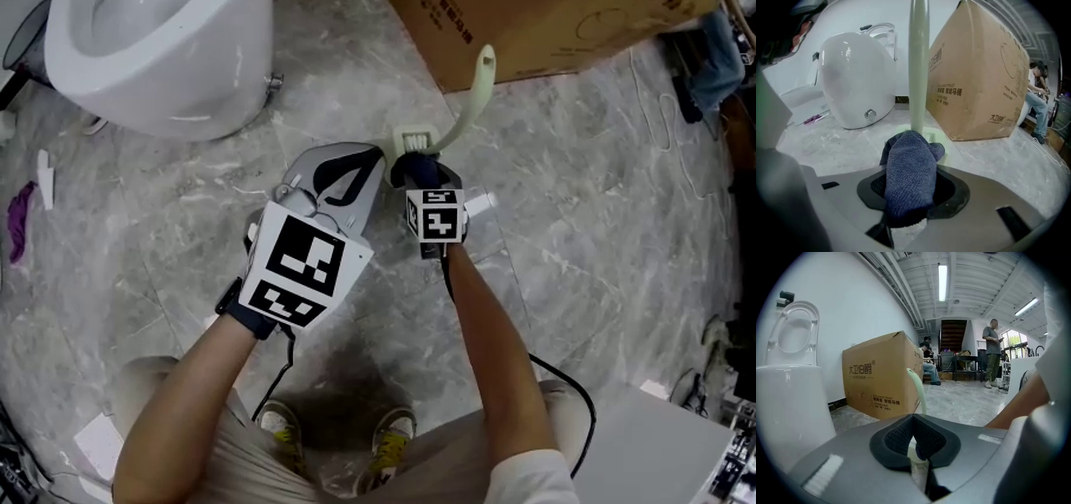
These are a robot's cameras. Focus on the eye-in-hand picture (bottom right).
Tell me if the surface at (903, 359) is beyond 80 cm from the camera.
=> no
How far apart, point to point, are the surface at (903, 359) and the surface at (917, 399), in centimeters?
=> 41.2 cm
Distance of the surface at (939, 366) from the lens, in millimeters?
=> 3079 mm
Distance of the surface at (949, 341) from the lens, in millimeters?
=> 3662 mm
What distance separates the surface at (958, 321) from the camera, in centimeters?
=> 264.6 cm
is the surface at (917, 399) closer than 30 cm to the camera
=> no
